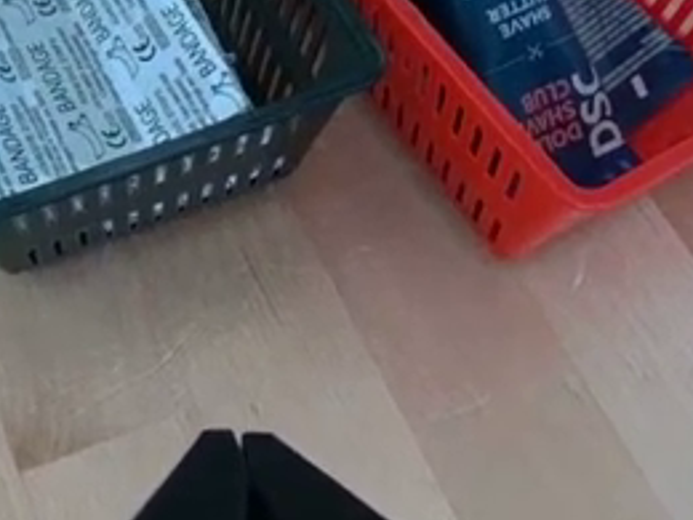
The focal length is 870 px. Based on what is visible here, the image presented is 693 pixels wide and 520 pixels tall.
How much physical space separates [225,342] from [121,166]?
0.059 meters

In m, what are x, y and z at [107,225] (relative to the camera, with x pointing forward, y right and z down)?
(0.215, -0.061, -0.009)

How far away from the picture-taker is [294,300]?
233 millimetres

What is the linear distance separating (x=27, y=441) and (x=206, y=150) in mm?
85

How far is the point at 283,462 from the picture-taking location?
0.309 feet

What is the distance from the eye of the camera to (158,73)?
252 millimetres

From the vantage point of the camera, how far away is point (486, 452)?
221 millimetres

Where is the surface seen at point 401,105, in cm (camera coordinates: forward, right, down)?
(24.3, 1.3, -4.1)

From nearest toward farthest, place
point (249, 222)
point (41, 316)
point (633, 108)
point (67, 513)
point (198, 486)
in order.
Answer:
point (198, 486)
point (67, 513)
point (41, 316)
point (249, 222)
point (633, 108)

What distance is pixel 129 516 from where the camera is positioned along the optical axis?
0.199 m

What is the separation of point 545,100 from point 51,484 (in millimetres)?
157

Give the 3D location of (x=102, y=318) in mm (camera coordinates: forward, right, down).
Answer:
(222, -65, 15)

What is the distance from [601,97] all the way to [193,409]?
0.132m

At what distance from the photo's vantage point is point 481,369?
0.760 ft

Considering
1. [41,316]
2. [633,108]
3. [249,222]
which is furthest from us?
[633,108]

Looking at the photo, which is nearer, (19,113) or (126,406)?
(126,406)

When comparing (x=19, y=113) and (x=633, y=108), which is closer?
(x=19, y=113)

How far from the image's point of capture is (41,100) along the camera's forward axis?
0.243m

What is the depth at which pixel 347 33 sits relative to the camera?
210 mm

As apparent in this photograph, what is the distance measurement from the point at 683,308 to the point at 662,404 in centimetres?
2.9

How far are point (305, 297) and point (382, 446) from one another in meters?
0.044

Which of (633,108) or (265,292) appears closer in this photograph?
(265,292)

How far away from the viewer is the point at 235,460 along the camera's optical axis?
9.4cm
